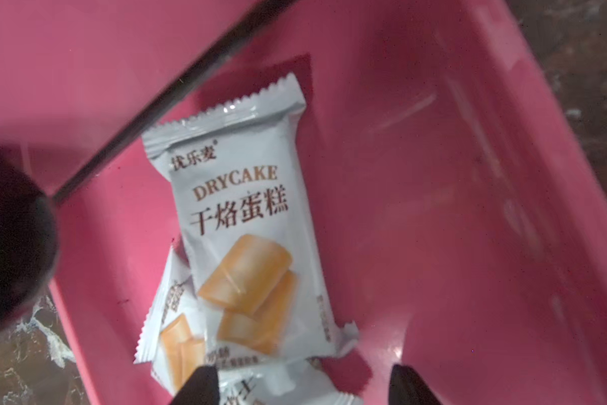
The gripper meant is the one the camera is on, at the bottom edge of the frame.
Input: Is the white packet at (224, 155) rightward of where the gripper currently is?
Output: No
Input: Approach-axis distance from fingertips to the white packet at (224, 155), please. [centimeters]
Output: About 3.3 centimeters
